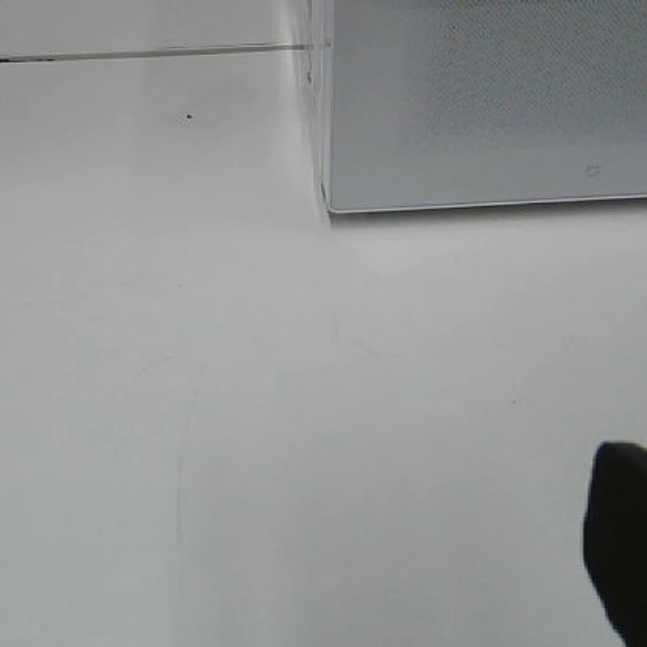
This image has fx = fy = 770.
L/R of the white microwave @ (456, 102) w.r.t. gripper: right
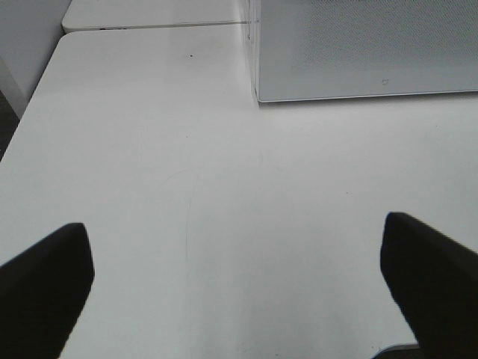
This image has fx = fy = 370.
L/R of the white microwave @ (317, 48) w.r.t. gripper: right
